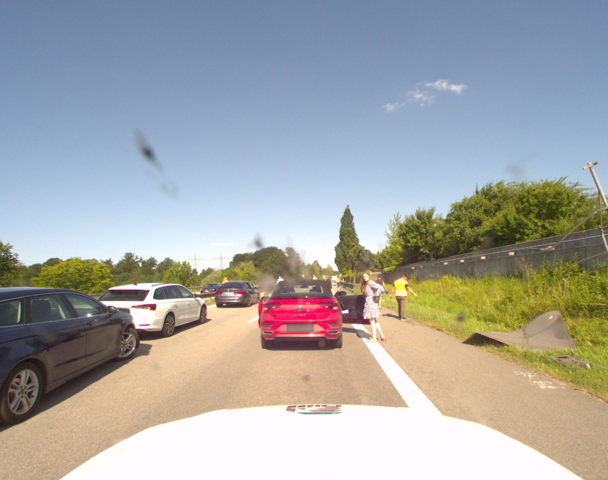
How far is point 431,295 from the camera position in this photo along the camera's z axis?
19676 mm

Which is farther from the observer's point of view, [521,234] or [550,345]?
[521,234]

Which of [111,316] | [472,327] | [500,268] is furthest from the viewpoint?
[500,268]

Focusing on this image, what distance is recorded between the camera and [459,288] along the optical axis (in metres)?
17.0

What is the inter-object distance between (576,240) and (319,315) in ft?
31.1

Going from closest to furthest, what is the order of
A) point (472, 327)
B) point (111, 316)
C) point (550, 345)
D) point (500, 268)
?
point (111, 316) → point (550, 345) → point (472, 327) → point (500, 268)

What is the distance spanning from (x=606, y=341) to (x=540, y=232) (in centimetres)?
1009

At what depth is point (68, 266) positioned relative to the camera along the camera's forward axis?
41807 millimetres

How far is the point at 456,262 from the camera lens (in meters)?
20.7

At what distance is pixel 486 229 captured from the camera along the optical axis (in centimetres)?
1831

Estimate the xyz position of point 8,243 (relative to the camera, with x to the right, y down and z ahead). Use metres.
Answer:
(-28.06, 0.43, 32.83)

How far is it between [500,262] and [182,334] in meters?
14.3

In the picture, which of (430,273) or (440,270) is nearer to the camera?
(440,270)

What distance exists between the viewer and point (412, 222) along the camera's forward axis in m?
30.2

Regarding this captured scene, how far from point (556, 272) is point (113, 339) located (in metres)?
12.9

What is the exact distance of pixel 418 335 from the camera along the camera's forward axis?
28.6 ft

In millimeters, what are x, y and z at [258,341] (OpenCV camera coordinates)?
(-1105, 2504, 8233)

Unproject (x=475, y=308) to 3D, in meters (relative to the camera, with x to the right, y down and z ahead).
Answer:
(6.82, 2.71, 13.10)

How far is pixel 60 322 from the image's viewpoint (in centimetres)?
454

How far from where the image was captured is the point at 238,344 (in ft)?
25.7

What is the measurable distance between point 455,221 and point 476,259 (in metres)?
4.16

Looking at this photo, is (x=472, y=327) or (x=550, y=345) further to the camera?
(x=472, y=327)

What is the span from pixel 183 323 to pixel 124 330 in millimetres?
3620
